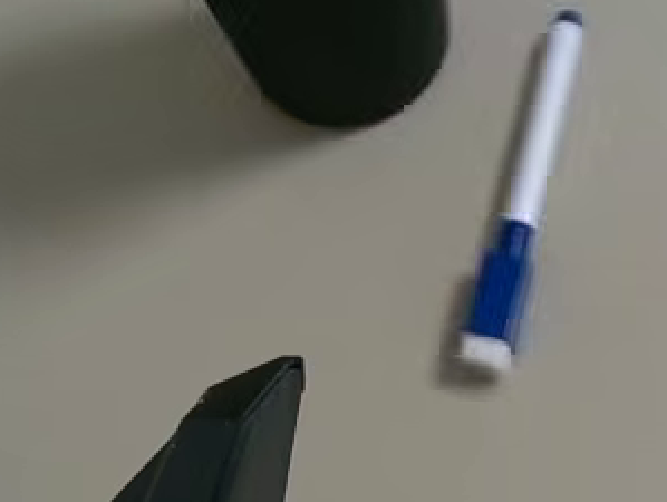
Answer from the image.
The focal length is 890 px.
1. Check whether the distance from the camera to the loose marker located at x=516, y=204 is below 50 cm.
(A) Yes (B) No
(A)
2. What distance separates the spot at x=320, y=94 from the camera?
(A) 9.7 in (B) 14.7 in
(A)
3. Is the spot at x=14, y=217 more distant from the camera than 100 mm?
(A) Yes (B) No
(A)
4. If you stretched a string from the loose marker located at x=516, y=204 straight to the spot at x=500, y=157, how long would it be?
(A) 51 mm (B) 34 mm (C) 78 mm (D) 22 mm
(D)
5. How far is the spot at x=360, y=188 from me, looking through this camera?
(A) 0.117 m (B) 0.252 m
(B)
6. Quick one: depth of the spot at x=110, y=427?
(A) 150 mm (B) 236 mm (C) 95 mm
(B)
